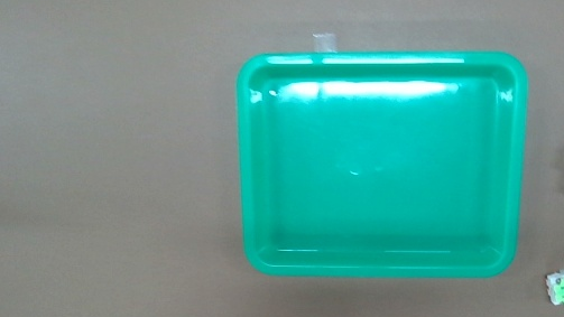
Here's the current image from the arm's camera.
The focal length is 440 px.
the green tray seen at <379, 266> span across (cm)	32.9
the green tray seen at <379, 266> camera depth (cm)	54.0
